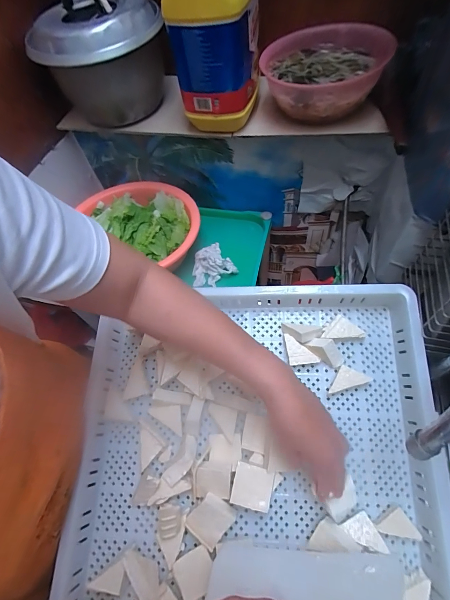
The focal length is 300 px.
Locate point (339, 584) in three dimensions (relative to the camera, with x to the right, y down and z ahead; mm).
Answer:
(107, 267, 283)

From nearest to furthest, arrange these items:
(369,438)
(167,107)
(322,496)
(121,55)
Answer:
(322,496)
(369,438)
(121,55)
(167,107)

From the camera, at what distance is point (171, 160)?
740mm

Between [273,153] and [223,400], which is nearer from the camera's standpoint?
[223,400]

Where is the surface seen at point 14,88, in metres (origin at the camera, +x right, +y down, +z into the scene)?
(-0.420, -0.422, 0.602)

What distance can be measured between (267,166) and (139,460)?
25.26 inches

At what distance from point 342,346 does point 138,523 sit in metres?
0.380

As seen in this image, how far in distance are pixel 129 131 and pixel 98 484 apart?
683 mm

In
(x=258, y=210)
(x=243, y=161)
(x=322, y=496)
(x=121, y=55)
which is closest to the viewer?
(x=322, y=496)

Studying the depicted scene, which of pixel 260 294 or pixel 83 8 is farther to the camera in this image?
pixel 83 8

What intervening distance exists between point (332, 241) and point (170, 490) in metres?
0.708

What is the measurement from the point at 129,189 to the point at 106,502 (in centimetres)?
71.0

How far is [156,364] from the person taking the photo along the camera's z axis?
481 millimetres

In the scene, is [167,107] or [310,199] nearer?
[167,107]

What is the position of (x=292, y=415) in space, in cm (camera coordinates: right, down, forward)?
(7.1, 12.2, 31.8)

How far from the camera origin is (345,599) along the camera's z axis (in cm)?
26.5

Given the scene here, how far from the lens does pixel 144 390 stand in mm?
453

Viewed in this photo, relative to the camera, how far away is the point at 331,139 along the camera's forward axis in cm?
59.2

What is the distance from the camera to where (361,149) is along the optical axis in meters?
0.599

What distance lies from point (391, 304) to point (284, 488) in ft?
1.018

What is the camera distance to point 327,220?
2.602 ft

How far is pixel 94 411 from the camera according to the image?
17.12 inches

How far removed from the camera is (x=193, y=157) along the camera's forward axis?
2.342 ft
